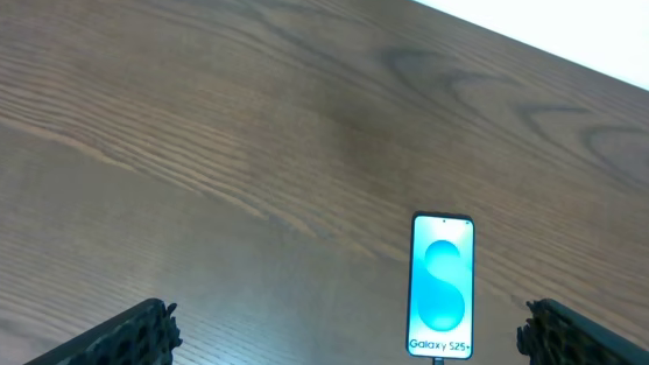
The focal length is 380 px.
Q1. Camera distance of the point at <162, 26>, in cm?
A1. 49.2 cm

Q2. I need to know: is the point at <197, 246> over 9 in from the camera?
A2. yes

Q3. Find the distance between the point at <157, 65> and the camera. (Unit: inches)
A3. 18.9 in

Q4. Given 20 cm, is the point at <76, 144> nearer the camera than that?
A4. no

